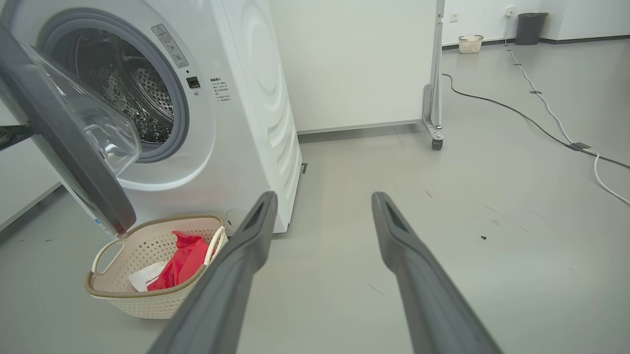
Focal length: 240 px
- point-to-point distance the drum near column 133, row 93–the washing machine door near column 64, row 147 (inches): 13.4
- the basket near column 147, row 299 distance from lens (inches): 19.3
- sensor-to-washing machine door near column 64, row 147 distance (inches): 9.8
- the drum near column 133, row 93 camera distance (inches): 20.4
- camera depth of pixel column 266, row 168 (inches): 23.0
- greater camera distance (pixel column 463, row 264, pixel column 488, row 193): pixel column 488, row 193
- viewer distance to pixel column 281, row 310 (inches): 21.4
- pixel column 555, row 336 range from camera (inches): 16.0
